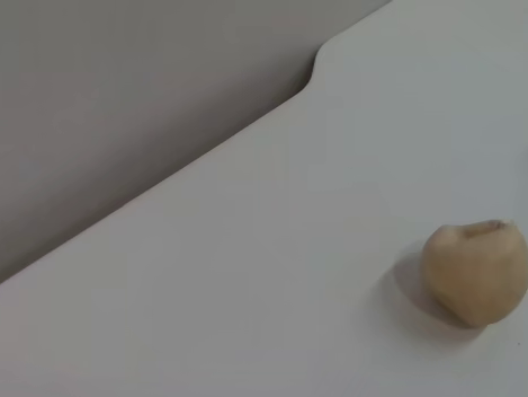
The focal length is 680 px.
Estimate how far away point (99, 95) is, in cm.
35.4
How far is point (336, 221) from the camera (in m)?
0.41
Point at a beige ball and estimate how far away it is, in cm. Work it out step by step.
Pixel: (476, 272)
Opposite edges: (470, 225), (482, 328)
Apparent size = sqrt((482 - 470)^2 + (328 - 225)^2) = 104 px
True size: about 5.5 cm
Distance from the camera = focal length * true size / apparent size = 680 * 5.5 / 104 = 36.0 cm
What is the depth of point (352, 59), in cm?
49.9
